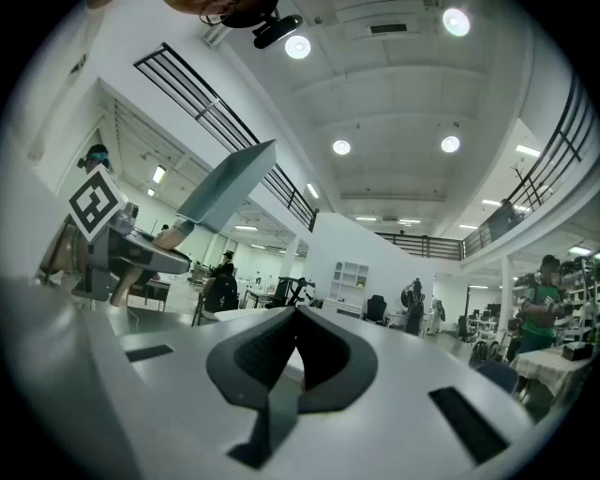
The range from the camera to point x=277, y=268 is 7.29 metres.
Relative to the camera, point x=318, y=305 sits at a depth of 3.53 metres.
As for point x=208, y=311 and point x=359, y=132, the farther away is point x=359, y=132.
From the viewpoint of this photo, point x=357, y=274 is 3.69 metres away.
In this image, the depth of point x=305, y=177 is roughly 5.00 metres.
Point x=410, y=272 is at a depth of 3.27 metres.
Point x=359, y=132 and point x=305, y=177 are 2.49 metres apart.
